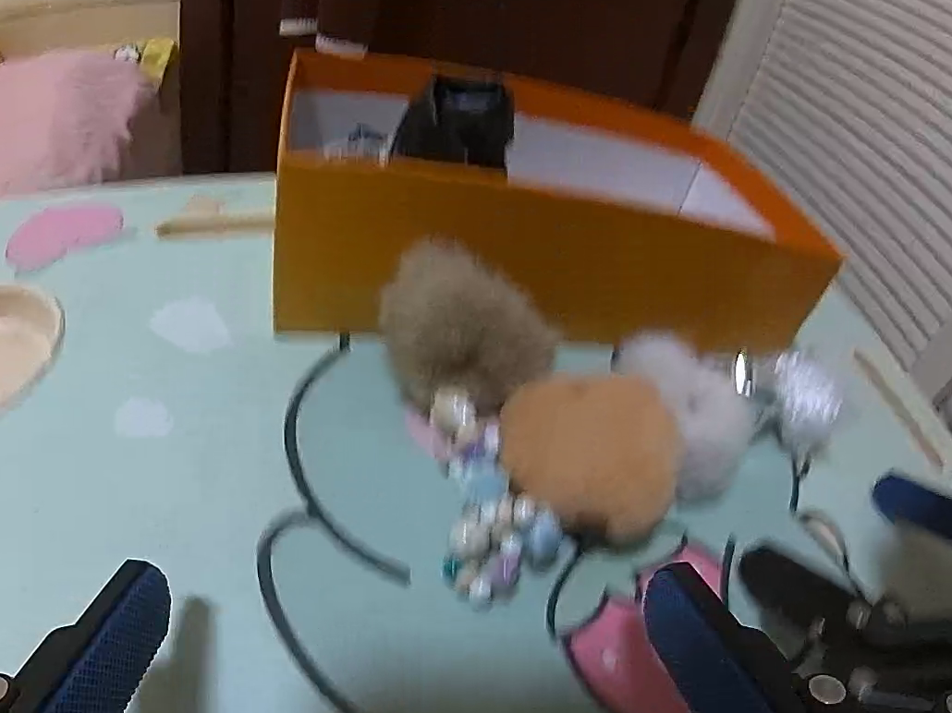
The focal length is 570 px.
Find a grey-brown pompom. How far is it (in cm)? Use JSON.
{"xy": [455, 322], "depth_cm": 15.6}
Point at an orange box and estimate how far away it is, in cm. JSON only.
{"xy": [625, 218], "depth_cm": 17.0}
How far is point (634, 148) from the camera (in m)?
0.28
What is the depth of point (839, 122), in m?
0.51
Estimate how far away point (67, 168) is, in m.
0.45
